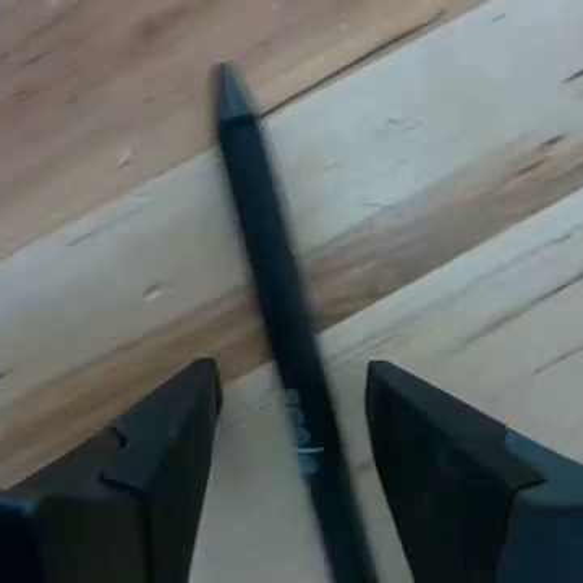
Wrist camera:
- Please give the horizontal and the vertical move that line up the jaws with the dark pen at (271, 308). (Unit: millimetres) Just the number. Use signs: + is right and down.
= [-6, -17]
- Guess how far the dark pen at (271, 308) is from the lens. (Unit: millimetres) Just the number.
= 106
